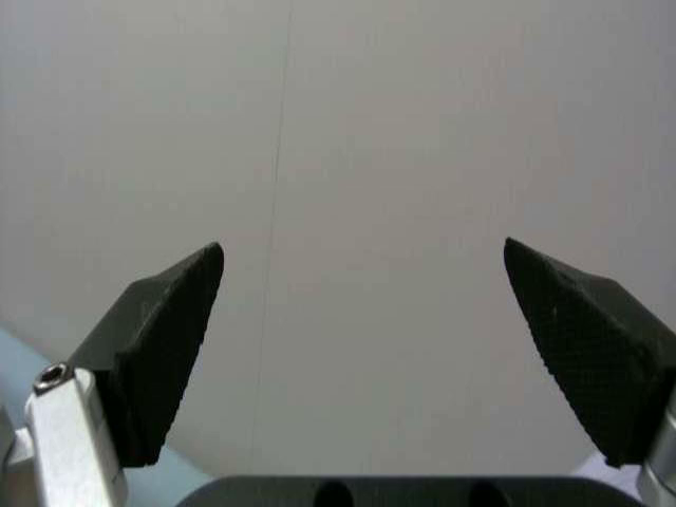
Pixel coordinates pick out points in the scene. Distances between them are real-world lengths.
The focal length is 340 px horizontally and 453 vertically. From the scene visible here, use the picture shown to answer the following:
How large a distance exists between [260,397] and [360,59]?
20.43 inches

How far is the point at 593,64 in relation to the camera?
0.453 meters

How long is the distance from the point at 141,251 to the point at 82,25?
0.468m

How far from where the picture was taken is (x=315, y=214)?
0.634 metres

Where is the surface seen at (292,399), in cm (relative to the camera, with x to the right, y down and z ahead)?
(-8.3, 20.8, 65.9)

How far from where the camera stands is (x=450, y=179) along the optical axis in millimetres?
529

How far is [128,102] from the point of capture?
819 millimetres

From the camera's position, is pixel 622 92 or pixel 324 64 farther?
pixel 324 64

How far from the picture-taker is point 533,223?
0.479 metres

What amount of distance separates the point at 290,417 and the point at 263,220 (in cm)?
29.5

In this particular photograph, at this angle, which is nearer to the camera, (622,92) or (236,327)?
(622,92)

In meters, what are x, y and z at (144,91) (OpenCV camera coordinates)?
(-0.450, -0.290, 0.799)

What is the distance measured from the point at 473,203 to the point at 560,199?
0.112m

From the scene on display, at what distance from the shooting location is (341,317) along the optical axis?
2.001 feet

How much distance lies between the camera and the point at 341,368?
61.0 centimetres

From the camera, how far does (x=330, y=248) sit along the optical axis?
620 mm

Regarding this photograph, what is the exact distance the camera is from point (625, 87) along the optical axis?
436mm

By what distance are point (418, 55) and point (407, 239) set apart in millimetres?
222

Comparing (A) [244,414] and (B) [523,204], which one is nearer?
(B) [523,204]

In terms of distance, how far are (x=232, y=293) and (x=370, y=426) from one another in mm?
346

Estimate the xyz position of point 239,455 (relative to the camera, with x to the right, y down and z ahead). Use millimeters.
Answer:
(-204, 319, 724)
